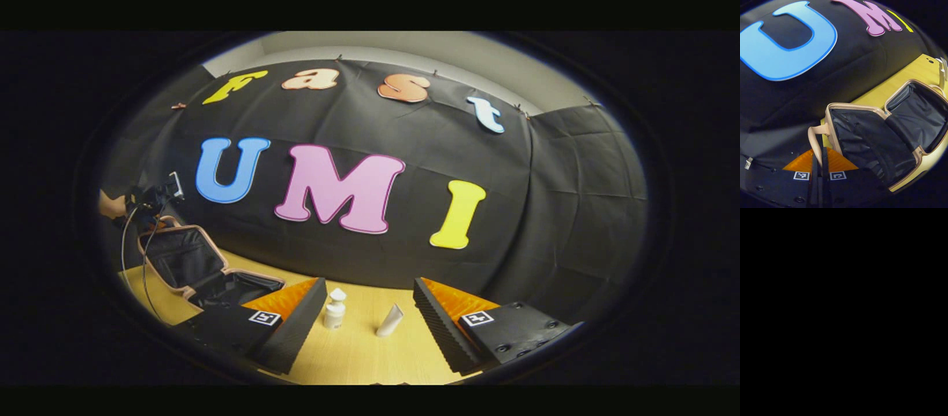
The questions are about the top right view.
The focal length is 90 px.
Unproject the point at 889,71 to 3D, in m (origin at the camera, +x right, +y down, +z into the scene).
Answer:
(0.255, -0.197, 0.439)

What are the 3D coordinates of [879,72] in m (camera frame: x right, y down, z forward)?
(0.182, -0.173, 0.415)

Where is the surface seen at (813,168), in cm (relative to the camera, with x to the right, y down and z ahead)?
(-2.7, 7.8, 7.2)

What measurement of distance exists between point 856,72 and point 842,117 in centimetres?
22.4

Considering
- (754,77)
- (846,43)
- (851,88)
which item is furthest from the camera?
(851,88)

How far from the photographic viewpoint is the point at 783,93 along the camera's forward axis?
0.861ft

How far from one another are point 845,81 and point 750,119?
436 mm

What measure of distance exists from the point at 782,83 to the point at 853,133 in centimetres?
25.7

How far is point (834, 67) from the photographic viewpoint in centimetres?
29.3

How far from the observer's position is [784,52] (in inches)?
6.73

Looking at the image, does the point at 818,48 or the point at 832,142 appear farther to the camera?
the point at 818,48

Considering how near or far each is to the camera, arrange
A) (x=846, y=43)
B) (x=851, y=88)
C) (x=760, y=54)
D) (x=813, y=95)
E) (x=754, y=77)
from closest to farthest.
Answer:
1. (x=760, y=54)
2. (x=754, y=77)
3. (x=846, y=43)
4. (x=813, y=95)
5. (x=851, y=88)

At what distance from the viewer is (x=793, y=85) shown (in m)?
0.26

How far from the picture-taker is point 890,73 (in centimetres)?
45.5

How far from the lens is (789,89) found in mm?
263

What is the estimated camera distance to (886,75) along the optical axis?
0.45m

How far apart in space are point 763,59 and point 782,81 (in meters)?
0.10

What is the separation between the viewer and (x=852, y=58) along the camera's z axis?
0.30 meters

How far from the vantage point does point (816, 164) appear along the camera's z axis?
8.3cm

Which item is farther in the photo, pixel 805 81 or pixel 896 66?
pixel 896 66

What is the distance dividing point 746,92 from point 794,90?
17.5 cm

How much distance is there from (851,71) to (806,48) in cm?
19.3

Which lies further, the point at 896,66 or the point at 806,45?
the point at 896,66
